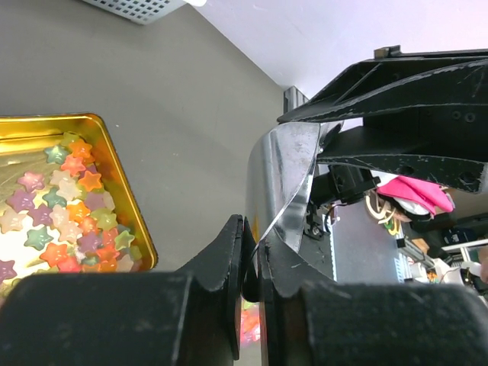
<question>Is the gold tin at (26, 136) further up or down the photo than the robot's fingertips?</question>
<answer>Up</answer>
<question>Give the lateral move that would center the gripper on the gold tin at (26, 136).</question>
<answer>Left 0.218 metres</answer>
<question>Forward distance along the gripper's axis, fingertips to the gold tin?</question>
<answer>Approx. 0.135 metres</answer>
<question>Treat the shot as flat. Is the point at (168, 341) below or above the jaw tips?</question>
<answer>Below</answer>
